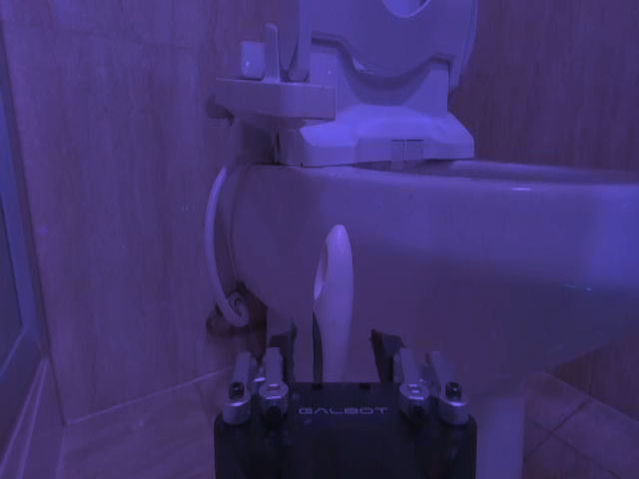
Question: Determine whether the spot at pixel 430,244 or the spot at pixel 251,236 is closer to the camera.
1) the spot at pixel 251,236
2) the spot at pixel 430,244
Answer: 2)

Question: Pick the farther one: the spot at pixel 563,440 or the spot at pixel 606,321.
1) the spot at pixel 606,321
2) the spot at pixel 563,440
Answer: 2)

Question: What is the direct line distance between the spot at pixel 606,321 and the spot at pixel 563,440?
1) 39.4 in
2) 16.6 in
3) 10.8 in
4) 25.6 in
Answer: 2)

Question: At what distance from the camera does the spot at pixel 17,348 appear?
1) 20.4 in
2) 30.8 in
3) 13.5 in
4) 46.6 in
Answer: 1)

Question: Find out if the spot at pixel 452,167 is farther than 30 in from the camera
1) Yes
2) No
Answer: 2)

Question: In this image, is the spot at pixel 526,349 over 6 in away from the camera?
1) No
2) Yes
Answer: 2)

